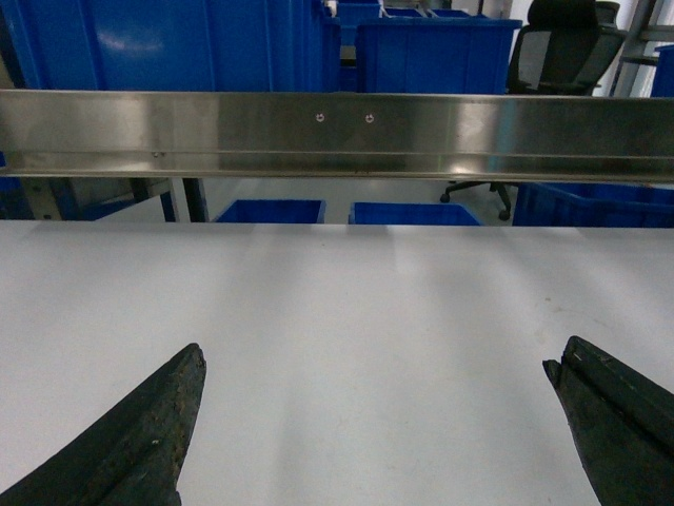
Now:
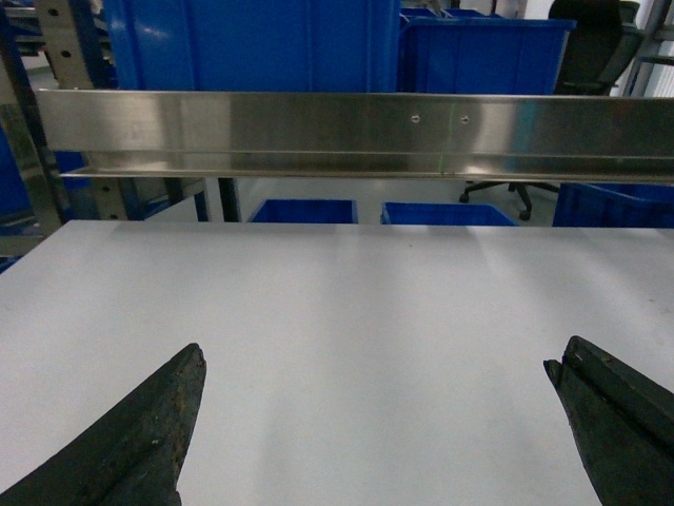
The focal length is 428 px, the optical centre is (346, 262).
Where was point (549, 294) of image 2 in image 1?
[447, 293]
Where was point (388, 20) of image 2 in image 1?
[284, 20]
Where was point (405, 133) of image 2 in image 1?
[310, 132]
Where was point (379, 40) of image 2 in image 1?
[277, 40]
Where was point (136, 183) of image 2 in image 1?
[73, 183]
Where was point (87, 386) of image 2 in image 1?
out of view
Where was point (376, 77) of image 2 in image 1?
[279, 77]
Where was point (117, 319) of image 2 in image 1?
[8, 318]
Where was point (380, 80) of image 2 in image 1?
[285, 80]
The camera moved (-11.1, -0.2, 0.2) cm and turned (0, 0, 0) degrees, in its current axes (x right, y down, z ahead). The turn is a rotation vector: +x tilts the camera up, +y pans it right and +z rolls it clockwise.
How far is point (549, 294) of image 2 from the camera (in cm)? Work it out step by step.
Same point in image 1: (447, 293)
Lens distortion: small
Without the rotation = (447, 293) rotated by (0, 0, 0) degrees = (447, 293)
Disparity in x = 447 - 549 = -102 px
Pixels from centre = 447 - 346 = 101 px
Depth = (focal length * move right - pixels from centre * move ahead) / disparity = (428 * (-11.1) - 101 * 0.2) / (-102) = (-4750.8 - 20.2) / (-102) = -4771 / (-102) = 46.8 cm
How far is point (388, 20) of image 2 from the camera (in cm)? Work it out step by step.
Same point in image 1: (284, 20)
Lens distortion: small
Without the rotation = (284, 20) rotated by (0, 0, 0) degrees = (284, 20)
Disparity in x = 284 - 388 = -104 px
Pixels from centre = 284 - 346 = -62 px
Depth = (focal length * move right - pixels from centre * move ahead) / disparity = (428 * (-11.1) - (-62) * 0.2) / (-104) = (-4750.8 - (-12.4)) / (-104) = -4738.4 / (-104) = 45.6 cm
